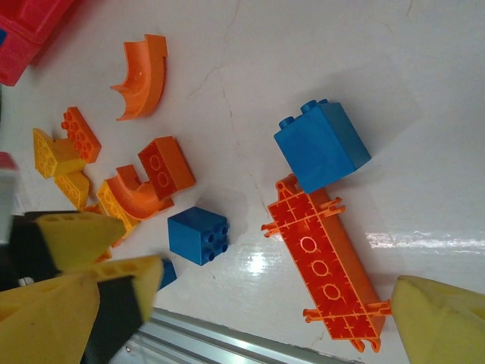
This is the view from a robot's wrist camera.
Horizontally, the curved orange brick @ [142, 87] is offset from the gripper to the left.
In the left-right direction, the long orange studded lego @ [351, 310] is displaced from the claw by 64 millimeters to the right.
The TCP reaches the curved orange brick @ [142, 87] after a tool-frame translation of 89 millimeters to the left, 30 millimeters up and 197 millimeters forward.
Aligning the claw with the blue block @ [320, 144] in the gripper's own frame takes 39 millimeters to the right and 21 millimeters up.
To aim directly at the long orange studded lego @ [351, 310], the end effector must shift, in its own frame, down.
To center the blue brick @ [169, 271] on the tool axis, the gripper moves 78 millimeters to the left and 151 millimeters down.
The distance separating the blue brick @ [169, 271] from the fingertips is 238 millimeters.
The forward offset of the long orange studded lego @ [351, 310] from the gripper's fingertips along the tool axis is 55 millimeters.
